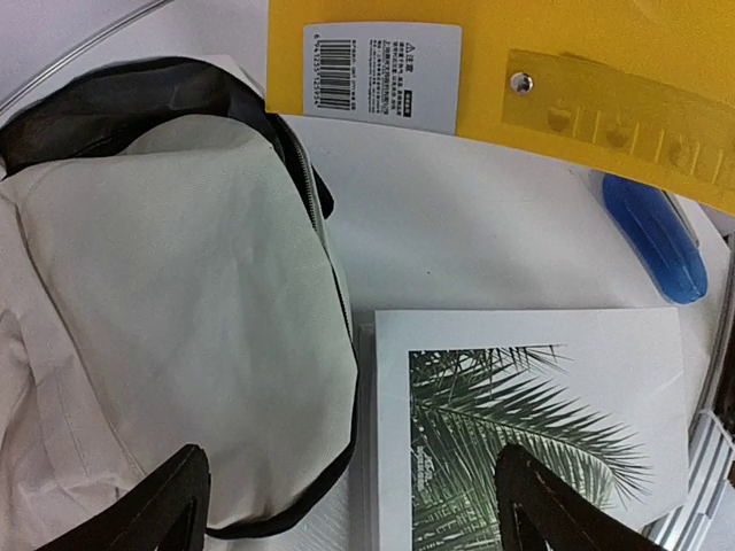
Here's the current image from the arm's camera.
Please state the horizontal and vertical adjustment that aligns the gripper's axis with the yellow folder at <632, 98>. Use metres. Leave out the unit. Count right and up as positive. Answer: 0.085, 0.095
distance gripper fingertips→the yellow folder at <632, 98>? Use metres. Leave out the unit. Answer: 0.135
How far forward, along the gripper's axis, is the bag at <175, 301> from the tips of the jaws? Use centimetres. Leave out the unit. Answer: 9.0
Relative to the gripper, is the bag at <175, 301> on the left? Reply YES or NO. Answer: YES
